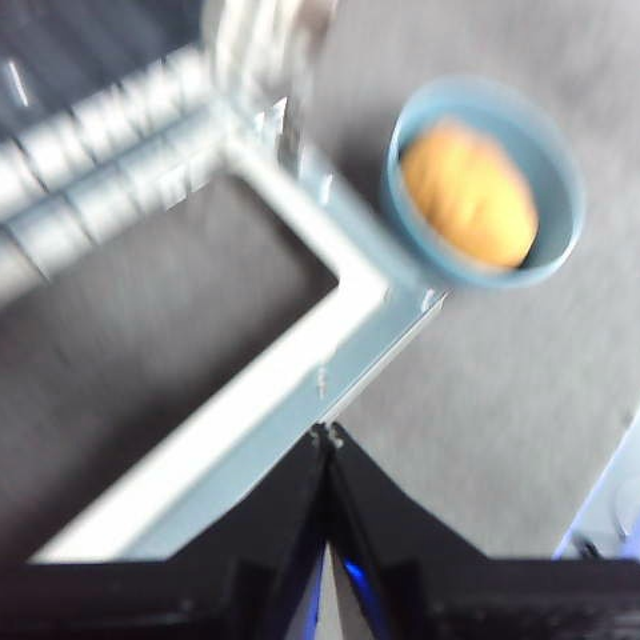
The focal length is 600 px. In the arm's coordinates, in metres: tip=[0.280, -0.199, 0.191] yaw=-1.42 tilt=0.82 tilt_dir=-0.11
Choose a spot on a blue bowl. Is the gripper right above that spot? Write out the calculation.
Blue bowl: pixel (492, 110)
Where the gripper would land: (222, 541)
Offset right in the image ~ 0.141 m
Offset up in the image ~ 0.246 m
Image right, in the arm's axes = (cos(yaw), sin(yaw)) = (cos(-1.42), sin(-1.42)) = (0.150, -0.989)
Image up, in the arm's axes = (-sin(yaw), cos(yaw)) = (0.989, 0.150)
Move = offset right * image right + offset up * image up = 0.141 * (0.150, -0.989) + 0.246 * (0.989, 0.150) = (0.264, -0.103) m
Target = tip + move = (0.280, -0.199) + (0.264, -0.103) = (0.544, -0.302) m
Length of the move = sqrt(0.264**2 + (-0.103)**2) = 0.283 m
Lined up (within 0.02 m)? 0.283 >= 0.02, so no
